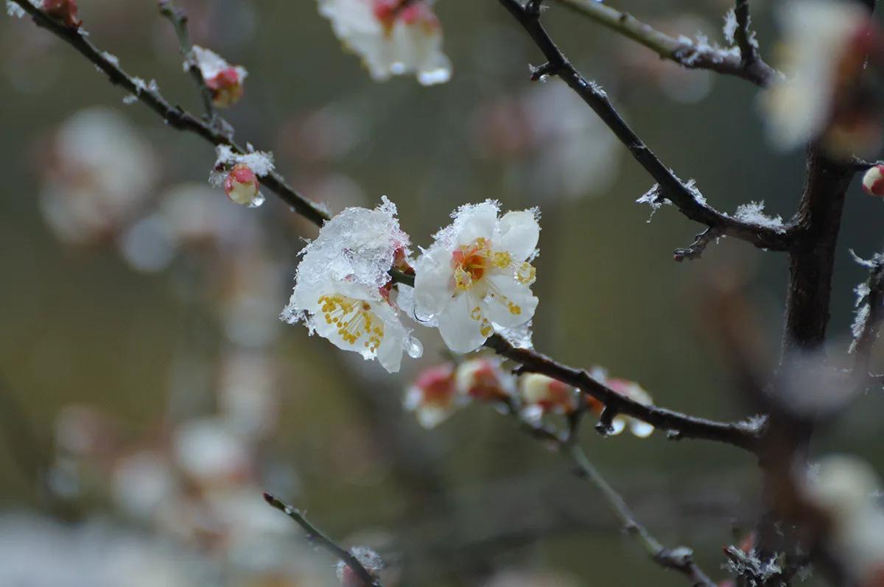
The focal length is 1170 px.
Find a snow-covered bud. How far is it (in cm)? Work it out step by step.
Position in the image: (433, 395)
Edges: (421, 424), (446, 363)
Size in the image = √((446 - 421)² + (424 - 363)²) = 66 px
Physical size ≈ 1.4 cm
Distance from the camera = focal length × physical size / size in the image = 1170 × 1.4 / 66 = 24.8 cm
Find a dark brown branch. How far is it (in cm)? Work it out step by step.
Position in the image: (633, 406)
Edges: (485, 343), (756, 446)
Size in the image = √((756 - 485)² + (446 - 343)²) = 290 px
Physical size ≈ 5.0 cm
Distance from the camera = focal length × physical size / size in the image = 1170 × 5.0 / 290 = 20.2 cm
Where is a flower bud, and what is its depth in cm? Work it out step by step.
Position in the image: (546, 395)
Edges: (520, 389), (576, 403)
Size in the image = √((576 - 520)² + (403 - 389)²) = 58 px
Physical size ≈ 1.2 cm
Distance from the camera = focal length × physical size / size in the image = 1170 × 1.2 / 58 = 24.2 cm
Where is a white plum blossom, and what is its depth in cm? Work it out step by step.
Position in the image: (354, 286)
Edges: (349, 208), (365, 358)
Size in the image = √((365 - 349)² + (358 - 208)²) = 151 px
Physical size ≈ 2.6 cm
Distance from the camera = focal length × physical size / size in the image = 1170 × 2.6 / 151 = 20.1 cm
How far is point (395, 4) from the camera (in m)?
0.272
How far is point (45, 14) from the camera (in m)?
0.207
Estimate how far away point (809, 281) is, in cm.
20.0
